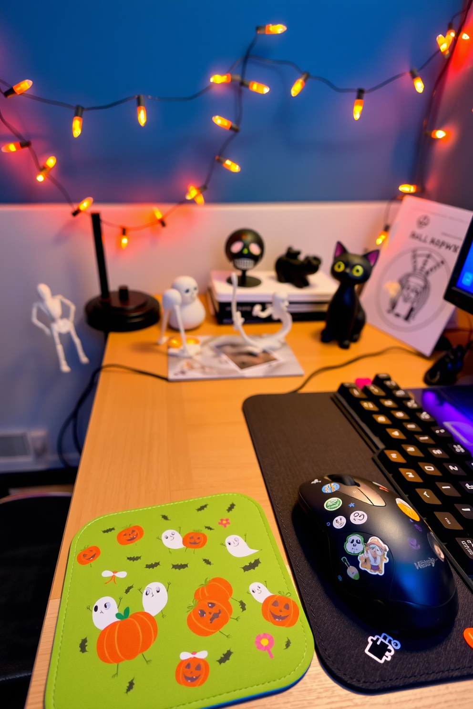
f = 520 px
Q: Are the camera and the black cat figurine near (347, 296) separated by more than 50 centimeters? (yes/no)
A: Yes
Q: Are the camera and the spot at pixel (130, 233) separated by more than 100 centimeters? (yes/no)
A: No
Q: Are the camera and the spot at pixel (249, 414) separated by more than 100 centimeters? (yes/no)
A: No
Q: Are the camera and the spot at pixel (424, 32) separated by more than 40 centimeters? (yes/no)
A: Yes
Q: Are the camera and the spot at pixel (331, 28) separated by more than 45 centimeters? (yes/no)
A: Yes
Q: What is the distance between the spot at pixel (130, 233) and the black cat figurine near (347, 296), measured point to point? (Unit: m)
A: Looks like 0.314 meters.
